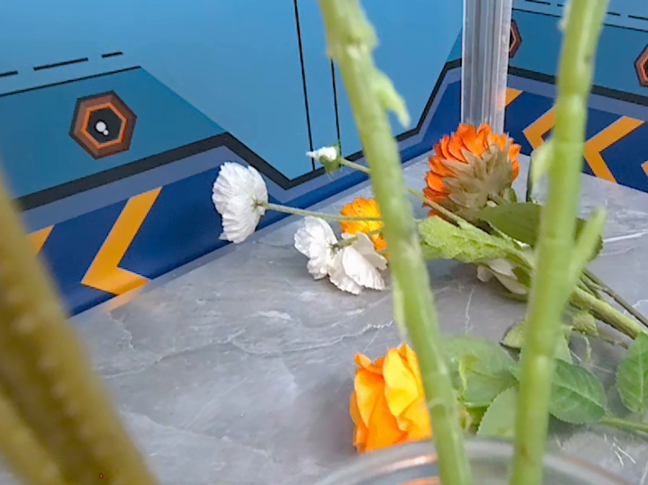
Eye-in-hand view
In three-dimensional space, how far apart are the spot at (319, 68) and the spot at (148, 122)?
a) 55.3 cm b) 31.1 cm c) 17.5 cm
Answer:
c
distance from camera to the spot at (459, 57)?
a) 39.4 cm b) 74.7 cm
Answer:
b
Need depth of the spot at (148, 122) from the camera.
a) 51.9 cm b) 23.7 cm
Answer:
a
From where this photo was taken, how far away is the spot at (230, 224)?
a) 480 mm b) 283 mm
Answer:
a
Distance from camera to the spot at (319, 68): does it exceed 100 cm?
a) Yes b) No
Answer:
b
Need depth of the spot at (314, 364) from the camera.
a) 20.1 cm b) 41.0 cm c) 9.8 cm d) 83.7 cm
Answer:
b
